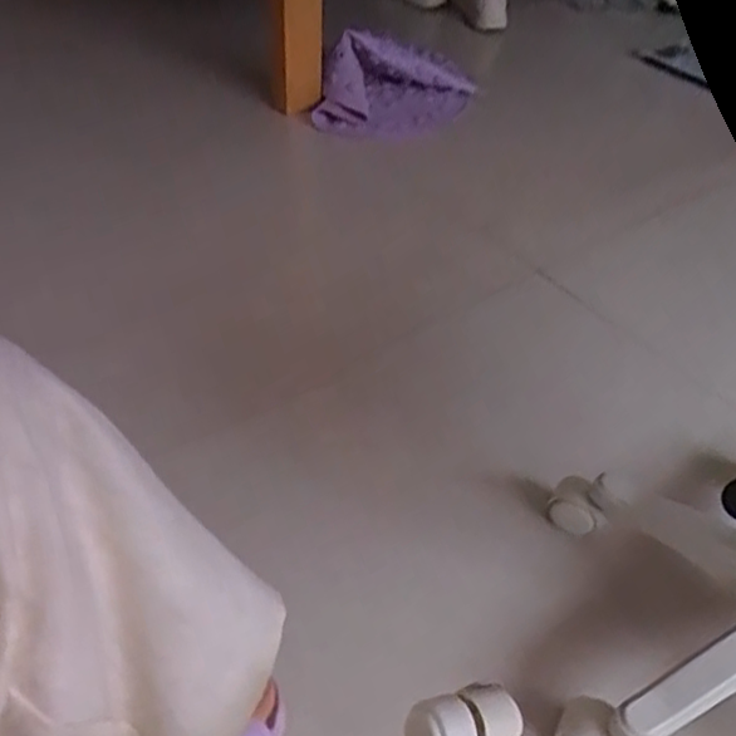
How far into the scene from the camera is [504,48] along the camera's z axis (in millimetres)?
1734

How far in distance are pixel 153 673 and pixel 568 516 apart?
1.634ft

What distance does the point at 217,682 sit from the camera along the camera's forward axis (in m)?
0.42

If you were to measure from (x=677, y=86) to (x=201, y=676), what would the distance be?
1.73 meters

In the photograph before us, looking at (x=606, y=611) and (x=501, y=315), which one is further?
(x=501, y=315)

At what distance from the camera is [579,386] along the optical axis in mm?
1282

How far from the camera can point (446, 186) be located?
57.75 inches

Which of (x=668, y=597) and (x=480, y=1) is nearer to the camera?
(x=668, y=597)

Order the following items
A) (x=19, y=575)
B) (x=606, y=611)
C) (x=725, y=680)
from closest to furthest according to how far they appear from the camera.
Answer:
(x=19, y=575) < (x=725, y=680) < (x=606, y=611)

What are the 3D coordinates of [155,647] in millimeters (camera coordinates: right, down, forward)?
(-110, 144, 397)

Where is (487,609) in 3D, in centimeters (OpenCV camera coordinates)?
(11.5, 23.1, 73.8)

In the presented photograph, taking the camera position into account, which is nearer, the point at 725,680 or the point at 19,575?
the point at 19,575

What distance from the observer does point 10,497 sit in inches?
11.84

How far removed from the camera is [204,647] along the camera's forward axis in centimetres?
41.2

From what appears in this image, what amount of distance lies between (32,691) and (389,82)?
138.3cm

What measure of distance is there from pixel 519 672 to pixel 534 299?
2.263ft

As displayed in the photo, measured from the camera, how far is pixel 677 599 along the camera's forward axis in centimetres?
74.6

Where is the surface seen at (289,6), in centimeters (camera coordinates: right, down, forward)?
(-13.1, -60.4, 128.9)

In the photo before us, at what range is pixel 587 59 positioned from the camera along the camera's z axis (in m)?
1.74

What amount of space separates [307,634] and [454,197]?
973 mm

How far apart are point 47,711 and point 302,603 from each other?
1.259 ft

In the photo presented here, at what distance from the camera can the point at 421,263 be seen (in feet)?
4.86

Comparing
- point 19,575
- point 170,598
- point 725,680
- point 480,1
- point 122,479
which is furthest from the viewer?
point 480,1
